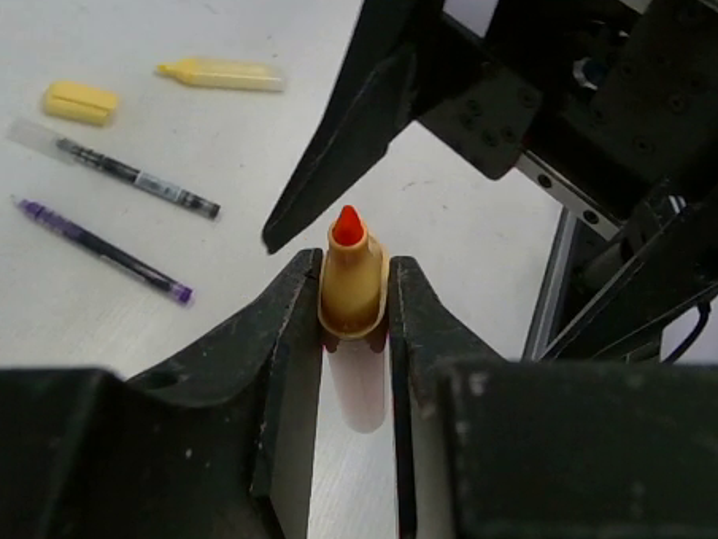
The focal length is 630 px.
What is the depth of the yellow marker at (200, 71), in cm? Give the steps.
Physical size ≈ 9.6 cm
Endpoints: (157, 69), (281, 77)
Size in the image = sqrt((281 - 157)^2 + (77 - 69)^2) = 124 px
Distance from the camera = focal length * physical size / size in the image = 630 * 9.6 / 124 = 48.8 cm
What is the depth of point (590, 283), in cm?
52.5
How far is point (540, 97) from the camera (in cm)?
18.7
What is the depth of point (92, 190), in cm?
40.4
